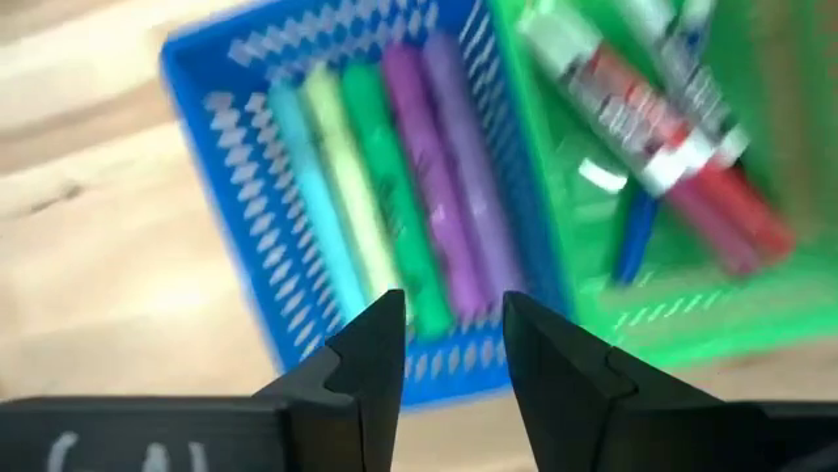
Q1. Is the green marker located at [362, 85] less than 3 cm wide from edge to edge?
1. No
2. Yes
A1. 2

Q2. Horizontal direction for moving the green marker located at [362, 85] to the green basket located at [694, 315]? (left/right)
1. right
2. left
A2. 1

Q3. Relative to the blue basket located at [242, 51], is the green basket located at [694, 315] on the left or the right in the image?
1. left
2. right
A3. 2

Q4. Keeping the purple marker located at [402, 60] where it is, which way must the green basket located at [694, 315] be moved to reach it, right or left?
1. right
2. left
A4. 2

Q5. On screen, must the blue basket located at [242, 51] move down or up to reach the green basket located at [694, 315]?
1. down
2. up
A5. 1

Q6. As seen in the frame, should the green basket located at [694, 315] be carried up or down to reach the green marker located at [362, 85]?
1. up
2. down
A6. 1

